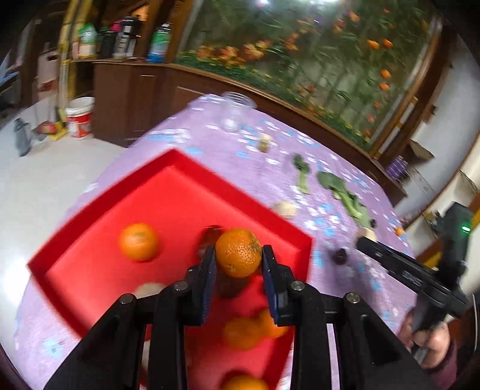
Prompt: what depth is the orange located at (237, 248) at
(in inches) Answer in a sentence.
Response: The z-distance from the camera to the orange located at (237, 248) is 4.6in.

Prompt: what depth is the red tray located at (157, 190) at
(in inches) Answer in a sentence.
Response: The z-distance from the camera to the red tray located at (157, 190) is 8.5in.

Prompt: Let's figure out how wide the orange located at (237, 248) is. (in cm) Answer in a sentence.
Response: The breadth of the orange located at (237, 248) is about 3.1cm.

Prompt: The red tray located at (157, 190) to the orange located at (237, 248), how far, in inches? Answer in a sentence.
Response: The direct distance between the red tray located at (157, 190) and the orange located at (237, 248) works out to 5.9in.

